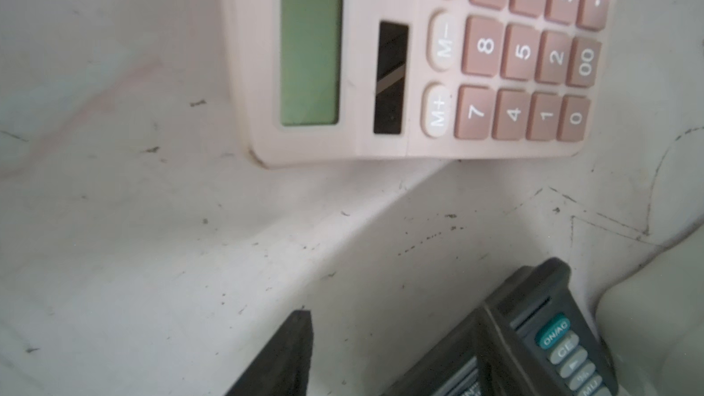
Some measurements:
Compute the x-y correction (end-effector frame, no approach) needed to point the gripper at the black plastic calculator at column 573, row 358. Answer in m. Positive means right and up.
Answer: +0.081, -0.049
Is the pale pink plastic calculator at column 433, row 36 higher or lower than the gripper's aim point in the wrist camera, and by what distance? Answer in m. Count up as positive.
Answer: +0.077
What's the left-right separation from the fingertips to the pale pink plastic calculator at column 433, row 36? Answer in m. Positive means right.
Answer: +0.013
